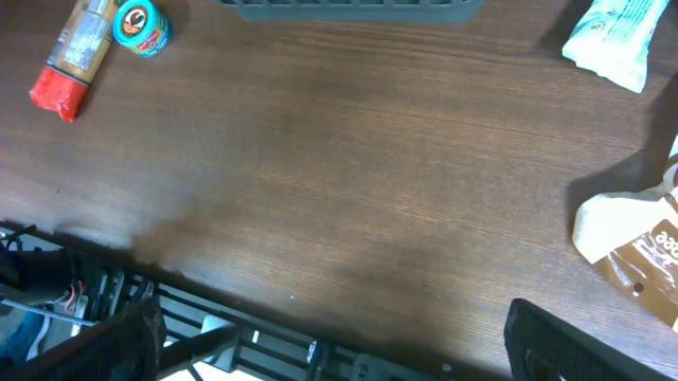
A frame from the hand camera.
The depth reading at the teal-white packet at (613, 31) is 29.9 centimetres.
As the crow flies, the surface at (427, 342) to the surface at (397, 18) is 34.4 centimetres.
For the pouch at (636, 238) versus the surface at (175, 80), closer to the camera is the pouch at (636, 238).
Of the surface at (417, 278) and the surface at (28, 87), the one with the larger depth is the surface at (28, 87).
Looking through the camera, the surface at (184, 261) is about 42.9 centimetres away.
